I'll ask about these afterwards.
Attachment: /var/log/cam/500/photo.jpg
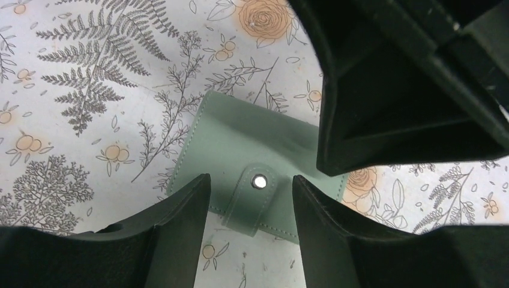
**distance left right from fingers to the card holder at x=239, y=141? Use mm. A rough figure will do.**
left 8 millimetres

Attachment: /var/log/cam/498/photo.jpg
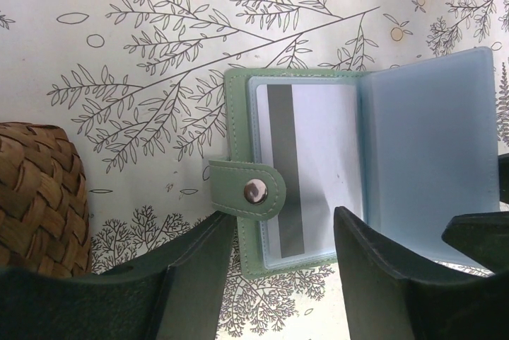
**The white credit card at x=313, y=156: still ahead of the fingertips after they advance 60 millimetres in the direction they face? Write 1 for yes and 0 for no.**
0

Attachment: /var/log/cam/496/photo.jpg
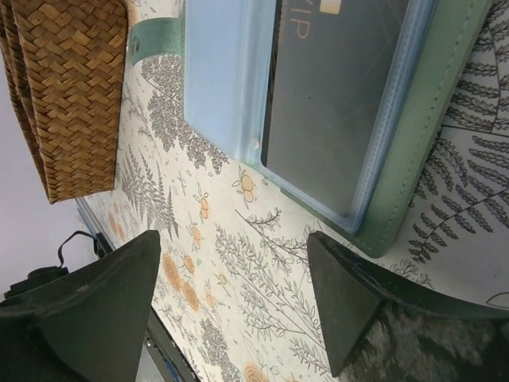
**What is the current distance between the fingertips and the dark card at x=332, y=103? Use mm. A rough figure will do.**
67 millimetres

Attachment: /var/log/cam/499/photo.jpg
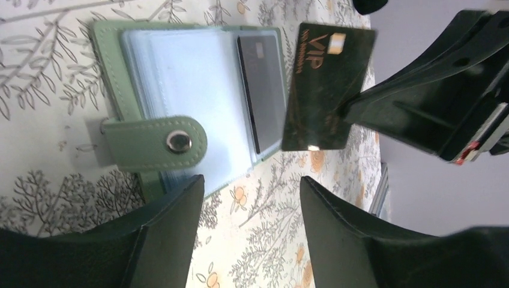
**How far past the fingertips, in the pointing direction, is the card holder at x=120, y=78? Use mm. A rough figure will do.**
20 millimetres

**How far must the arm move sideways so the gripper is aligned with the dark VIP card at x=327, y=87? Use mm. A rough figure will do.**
right 50 millimetres

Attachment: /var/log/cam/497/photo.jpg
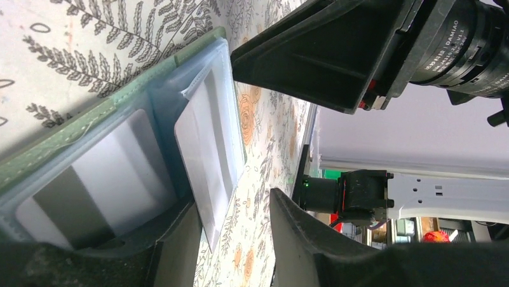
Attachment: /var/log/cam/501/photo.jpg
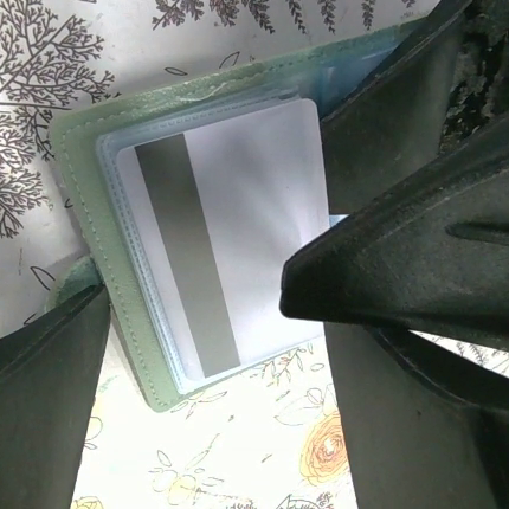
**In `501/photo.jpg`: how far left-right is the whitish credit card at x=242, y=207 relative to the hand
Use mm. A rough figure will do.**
right 7 millimetres

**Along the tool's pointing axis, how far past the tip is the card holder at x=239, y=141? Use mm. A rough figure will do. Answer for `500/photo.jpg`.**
29 millimetres

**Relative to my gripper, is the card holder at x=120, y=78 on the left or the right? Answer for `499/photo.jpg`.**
left

